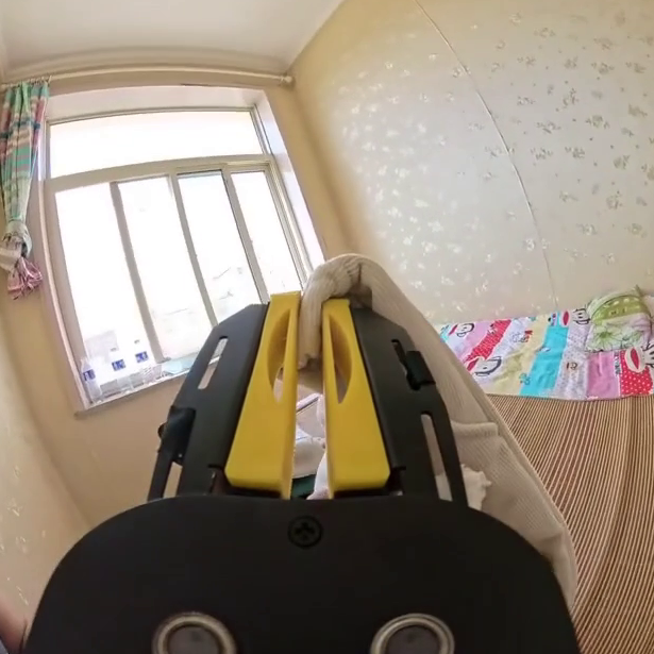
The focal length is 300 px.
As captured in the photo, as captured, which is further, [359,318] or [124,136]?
[124,136]

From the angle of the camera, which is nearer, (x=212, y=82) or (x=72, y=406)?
(x=72, y=406)

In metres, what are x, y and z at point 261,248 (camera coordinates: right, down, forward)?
(-0.548, -0.652, 2.379)

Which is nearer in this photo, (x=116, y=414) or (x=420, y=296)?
(x=116, y=414)

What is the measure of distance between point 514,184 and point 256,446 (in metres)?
1.904

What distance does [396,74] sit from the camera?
62.22 inches

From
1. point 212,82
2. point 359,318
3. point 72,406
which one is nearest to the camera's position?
point 359,318

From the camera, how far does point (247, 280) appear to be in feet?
7.499

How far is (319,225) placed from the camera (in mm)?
2426

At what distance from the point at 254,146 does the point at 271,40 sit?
41.08 inches

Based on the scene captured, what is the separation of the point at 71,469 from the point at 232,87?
3.197 metres

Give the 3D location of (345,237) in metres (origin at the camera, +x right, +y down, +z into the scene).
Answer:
(0.166, -0.789, 2.568)

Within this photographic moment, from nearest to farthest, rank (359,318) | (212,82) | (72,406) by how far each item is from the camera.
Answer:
(359,318) < (72,406) < (212,82)

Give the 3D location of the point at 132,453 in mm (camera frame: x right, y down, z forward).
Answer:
(-1214, 832, 1559)

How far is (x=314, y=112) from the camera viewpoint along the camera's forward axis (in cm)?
226.9

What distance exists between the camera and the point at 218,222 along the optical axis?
219.4cm

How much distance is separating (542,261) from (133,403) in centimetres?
259.7

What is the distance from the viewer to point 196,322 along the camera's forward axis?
6.582 ft

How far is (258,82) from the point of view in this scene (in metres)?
2.133

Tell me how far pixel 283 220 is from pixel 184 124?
1303 mm

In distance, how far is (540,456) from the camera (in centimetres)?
65.1

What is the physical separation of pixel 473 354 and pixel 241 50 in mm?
3043

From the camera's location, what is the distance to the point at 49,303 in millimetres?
1339
